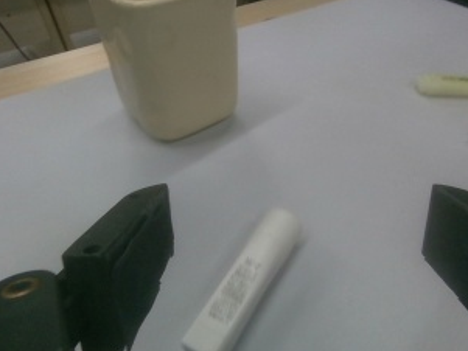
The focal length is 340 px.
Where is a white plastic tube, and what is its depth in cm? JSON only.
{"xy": [215, 331], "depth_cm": 15.5}
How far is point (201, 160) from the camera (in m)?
0.257
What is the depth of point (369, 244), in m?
0.215
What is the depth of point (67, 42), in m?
1.289
